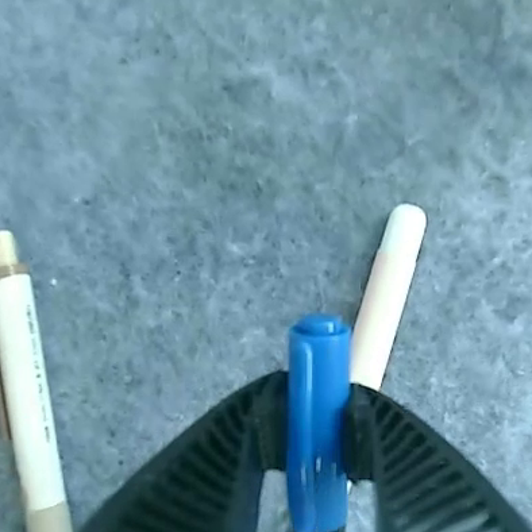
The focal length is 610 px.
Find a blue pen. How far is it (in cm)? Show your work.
Position in the image: (316, 401)
Opposite edges: (286, 457), (342, 459)
Span in the image = √((342 − 286)² + (459 − 457)²) = 56 px
Real span ≈ 1.1 cm
Depth = focal length × real span ÷ span in the image = 610 × 1.1 ÷ 56 = 12.0 cm
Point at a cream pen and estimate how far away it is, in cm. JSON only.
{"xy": [385, 293], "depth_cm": 17.7}
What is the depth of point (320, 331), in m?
0.120
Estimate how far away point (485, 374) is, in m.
0.186
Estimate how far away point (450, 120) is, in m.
0.189
